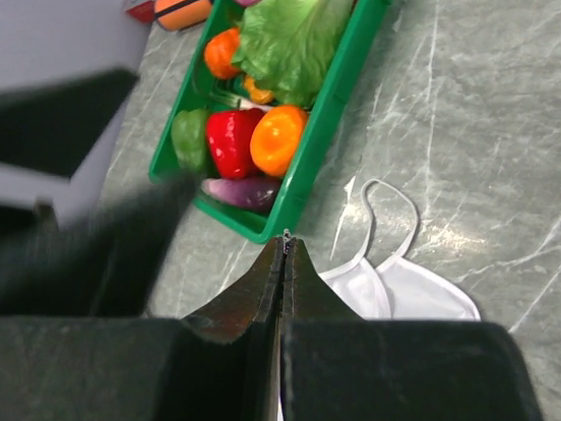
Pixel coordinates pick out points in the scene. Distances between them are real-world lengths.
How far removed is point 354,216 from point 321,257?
6.1 centimetres

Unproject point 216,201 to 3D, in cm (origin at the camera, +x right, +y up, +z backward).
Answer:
(-8.2, 1.1, -52.4)

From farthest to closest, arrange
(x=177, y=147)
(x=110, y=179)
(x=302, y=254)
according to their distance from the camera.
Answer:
(x=110, y=179) > (x=177, y=147) > (x=302, y=254)

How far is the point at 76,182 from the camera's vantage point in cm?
75.4

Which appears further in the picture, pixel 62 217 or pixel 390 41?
pixel 62 217

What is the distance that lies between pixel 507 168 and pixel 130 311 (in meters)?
0.338

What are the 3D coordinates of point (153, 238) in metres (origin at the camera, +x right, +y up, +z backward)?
(-0.051, -0.011, -0.165)

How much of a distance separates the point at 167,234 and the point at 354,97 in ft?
1.174

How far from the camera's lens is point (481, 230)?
363 millimetres

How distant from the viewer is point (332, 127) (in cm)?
46.4

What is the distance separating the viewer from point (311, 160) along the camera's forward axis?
45.5 cm

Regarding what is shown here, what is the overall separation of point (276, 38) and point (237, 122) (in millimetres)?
114

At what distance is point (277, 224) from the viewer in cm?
43.6

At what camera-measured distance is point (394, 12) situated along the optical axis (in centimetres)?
45.1

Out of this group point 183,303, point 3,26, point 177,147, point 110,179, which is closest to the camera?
point 177,147

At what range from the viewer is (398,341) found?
32 millimetres

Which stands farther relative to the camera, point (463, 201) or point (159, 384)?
point (463, 201)

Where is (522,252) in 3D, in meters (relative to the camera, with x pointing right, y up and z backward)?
(0.213, -0.037, -0.340)

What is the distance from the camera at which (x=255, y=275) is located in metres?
0.107

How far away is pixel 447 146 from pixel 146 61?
22.94 inches

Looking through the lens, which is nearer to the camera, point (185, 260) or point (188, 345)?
point (188, 345)

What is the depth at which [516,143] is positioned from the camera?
1.166 ft

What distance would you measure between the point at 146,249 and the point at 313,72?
31.5cm
